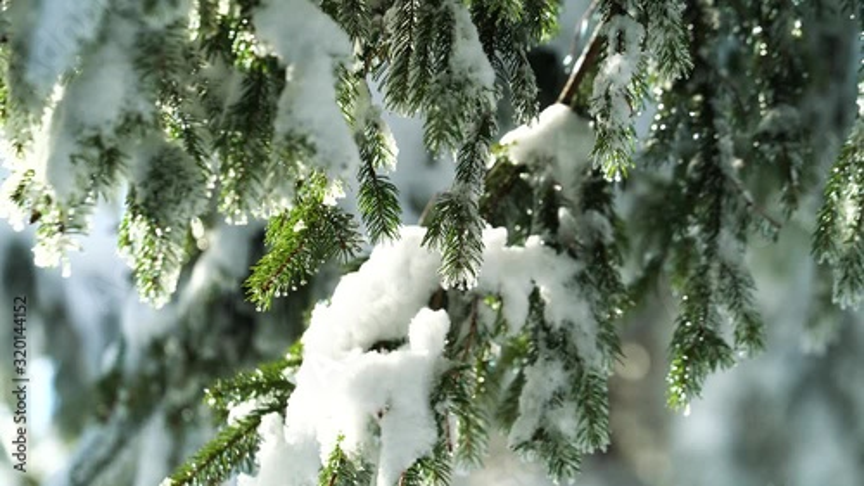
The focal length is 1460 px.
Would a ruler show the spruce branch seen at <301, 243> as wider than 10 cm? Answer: no
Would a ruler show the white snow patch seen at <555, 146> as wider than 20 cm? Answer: no
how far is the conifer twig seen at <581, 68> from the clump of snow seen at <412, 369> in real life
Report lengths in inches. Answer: 15.5 in
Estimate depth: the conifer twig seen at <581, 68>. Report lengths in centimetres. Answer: 138.9 cm
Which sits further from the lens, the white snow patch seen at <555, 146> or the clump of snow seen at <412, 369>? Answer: the white snow patch
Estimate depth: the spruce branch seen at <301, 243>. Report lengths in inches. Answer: 43.2 in
